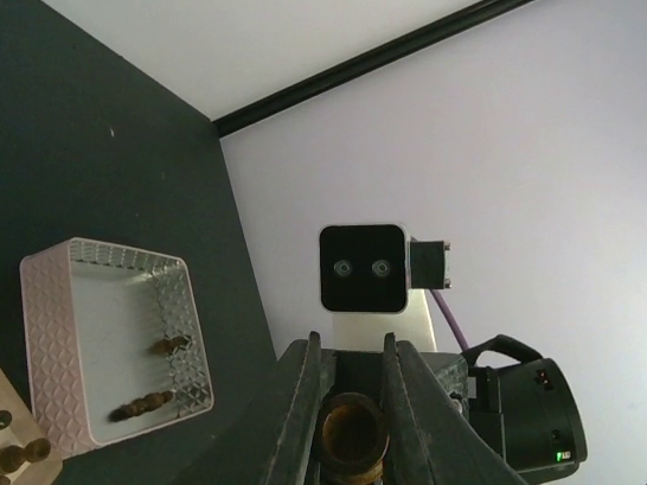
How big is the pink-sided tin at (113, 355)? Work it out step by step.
Actual size ≈ 19.1 cm
Edge pixels: (89, 239), (130, 438)
Size in pixels = √((130 − 89)² + (438 − 239)²) = 203 px
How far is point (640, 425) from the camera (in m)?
0.688
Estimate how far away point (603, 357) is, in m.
0.719
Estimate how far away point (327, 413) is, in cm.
8.1
